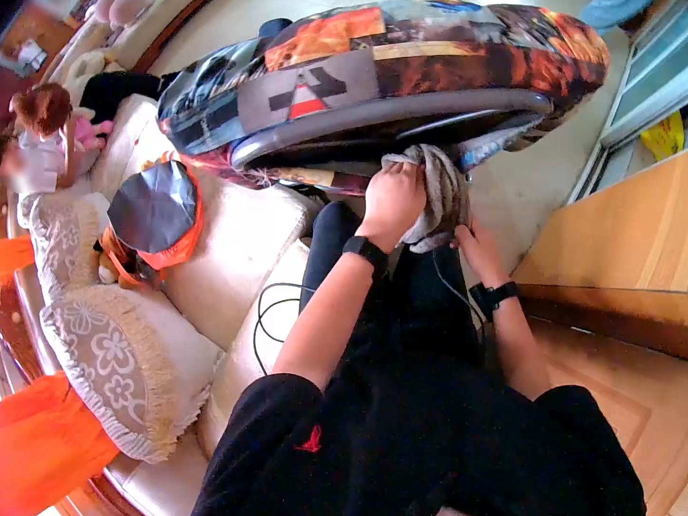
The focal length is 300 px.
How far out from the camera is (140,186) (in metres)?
0.758

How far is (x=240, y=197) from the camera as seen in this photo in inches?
32.60

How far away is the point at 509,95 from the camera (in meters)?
0.250

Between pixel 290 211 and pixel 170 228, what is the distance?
38.8 centimetres

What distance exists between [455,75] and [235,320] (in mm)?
836

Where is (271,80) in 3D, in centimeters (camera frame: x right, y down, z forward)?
(-8.2, -19.0, 26.6)

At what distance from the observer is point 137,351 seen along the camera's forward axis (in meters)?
0.622

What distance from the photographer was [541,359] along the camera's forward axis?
13.43 inches

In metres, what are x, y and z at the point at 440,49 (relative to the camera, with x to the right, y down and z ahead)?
(0.088, -0.211, 0.228)

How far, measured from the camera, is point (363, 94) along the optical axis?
263 mm

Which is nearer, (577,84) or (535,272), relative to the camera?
(577,84)

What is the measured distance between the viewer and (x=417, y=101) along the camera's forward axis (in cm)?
27.0

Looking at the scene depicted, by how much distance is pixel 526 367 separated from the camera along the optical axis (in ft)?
1.115

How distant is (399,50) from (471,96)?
0.299ft

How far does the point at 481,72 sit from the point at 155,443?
914 millimetres

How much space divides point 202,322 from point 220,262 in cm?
21.0

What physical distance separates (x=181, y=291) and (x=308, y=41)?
90.9 centimetres

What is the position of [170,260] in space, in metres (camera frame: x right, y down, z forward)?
(-0.544, -0.004, 0.806)

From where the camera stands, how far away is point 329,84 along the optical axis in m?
0.258
